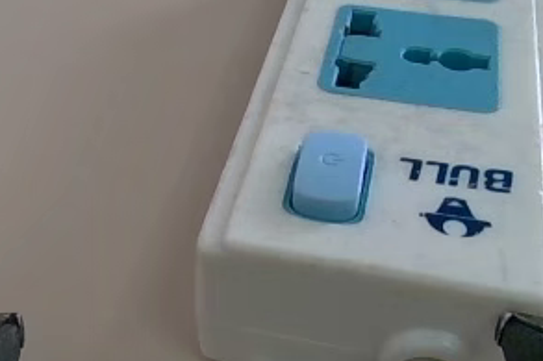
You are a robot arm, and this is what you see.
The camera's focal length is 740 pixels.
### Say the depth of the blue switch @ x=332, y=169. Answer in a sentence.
From the viewpoint of this photo, the blue switch @ x=332, y=169 is 118mm away.

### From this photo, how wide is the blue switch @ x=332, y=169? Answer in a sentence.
The physical width of the blue switch @ x=332, y=169 comes out to 12mm.

